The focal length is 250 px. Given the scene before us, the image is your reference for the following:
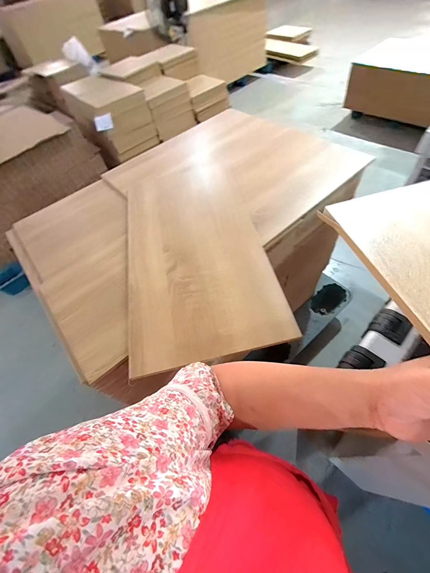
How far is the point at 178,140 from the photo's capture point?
1.03 metres

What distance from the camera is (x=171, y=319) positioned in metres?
0.56

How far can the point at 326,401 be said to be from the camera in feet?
0.88

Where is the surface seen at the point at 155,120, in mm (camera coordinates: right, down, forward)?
(-529, -1473, 2248)

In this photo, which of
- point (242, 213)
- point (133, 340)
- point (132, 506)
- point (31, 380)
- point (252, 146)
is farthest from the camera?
point (31, 380)

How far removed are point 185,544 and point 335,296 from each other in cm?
151.5

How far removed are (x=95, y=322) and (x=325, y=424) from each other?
52.9 centimetres

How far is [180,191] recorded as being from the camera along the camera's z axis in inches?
33.07

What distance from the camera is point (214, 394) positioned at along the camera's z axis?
289mm

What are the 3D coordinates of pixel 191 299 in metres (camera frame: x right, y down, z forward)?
(-0.054, 0.030, 0.581)

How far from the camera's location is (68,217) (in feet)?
2.73

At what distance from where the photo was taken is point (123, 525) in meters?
0.15

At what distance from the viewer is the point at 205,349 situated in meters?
0.50

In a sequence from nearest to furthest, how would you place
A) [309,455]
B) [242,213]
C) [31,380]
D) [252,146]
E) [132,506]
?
[132,506] < [242,213] < [252,146] < [309,455] < [31,380]

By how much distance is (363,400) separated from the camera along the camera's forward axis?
0.24m

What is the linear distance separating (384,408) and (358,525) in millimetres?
1268

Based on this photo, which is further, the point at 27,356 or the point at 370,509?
the point at 27,356

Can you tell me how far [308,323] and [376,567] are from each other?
3.203ft

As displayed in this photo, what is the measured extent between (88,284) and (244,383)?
548 mm

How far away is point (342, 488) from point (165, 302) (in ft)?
3.84

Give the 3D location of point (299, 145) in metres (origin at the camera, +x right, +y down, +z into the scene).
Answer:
(0.317, -0.528, 0.950)

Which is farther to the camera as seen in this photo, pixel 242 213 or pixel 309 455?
pixel 309 455

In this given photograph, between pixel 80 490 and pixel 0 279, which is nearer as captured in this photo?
pixel 80 490
